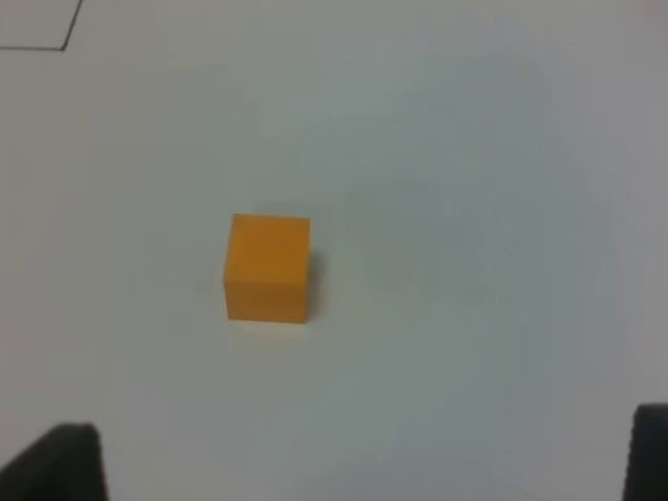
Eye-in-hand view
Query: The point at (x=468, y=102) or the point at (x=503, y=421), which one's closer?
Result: The point at (x=503, y=421).
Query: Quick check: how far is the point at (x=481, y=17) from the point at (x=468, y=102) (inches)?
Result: ~3.6 inches.
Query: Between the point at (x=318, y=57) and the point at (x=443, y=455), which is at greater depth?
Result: The point at (x=318, y=57).
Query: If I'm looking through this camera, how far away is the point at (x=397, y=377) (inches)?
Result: ~15.2 inches.
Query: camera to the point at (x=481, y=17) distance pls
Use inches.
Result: ~22.3 inches.
